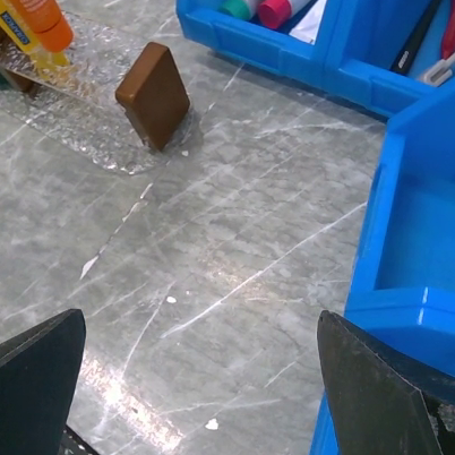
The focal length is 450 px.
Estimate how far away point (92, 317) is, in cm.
39.1
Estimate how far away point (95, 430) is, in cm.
36.0
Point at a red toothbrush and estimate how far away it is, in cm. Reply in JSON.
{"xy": [451, 36], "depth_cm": 39.1}
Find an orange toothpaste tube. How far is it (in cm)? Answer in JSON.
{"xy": [41, 13], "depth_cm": 34.4}
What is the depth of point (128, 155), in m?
0.435
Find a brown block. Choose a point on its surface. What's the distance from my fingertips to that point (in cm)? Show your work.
Where the fingertips would meet: at (198, 321), depth ~ 14.9 cm
Brown block: at (152, 93), depth ~ 37.1 cm
Ahead = object depth - fingertip depth = 37.1 - 14.9 = 22.2 cm
Right of the fingertips ~ -4.6 cm
Down from the fingertips ~ -16.2 cm
Distance = sqrt(ahead**2 + right**2 + down**2) = sqrt(22.2**2 + (-4.6)**2 + (-16.2)**2) = 27.9 cm
